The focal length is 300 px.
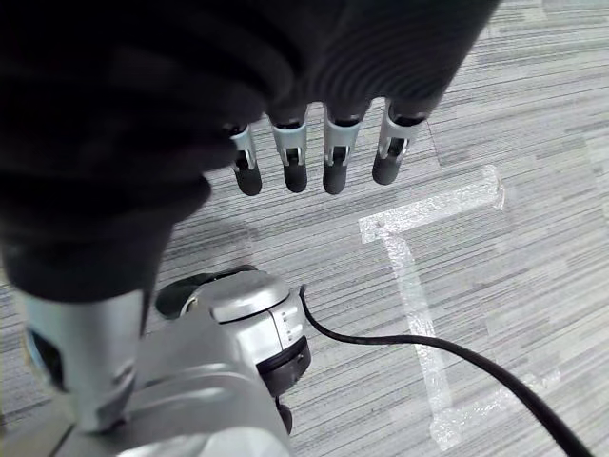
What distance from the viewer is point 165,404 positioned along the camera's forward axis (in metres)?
0.143

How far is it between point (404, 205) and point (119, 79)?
614mm

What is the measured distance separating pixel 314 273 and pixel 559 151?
0.635 meters

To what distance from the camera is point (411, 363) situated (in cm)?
61.5

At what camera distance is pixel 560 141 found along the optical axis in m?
0.678

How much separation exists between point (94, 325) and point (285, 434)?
118 millimetres

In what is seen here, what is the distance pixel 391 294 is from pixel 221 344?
47.2cm

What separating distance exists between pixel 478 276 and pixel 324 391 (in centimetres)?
40.3

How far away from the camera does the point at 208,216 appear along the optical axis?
532 mm

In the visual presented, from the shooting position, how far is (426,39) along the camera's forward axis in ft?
0.201

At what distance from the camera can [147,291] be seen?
0.240ft

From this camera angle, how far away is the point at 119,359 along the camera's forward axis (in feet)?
0.264

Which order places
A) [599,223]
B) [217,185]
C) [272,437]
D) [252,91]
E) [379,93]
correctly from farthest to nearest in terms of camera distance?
[599,223]
[217,185]
[272,437]
[379,93]
[252,91]

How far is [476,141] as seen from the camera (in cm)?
64.0

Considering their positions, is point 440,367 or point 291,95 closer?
point 291,95

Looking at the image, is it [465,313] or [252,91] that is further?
[465,313]

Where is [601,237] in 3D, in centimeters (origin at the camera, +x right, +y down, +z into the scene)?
(74.5, -1.8, 70.9)

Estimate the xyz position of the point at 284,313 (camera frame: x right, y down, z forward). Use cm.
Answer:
(-0.6, 6.0, 26.0)

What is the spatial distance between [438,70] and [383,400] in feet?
2.173

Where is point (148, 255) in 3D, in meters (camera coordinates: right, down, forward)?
(-0.030, 0.002, 0.063)

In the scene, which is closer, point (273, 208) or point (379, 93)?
point (379, 93)

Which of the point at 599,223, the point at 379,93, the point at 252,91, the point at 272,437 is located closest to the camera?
the point at 252,91

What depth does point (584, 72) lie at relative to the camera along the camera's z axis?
688 millimetres
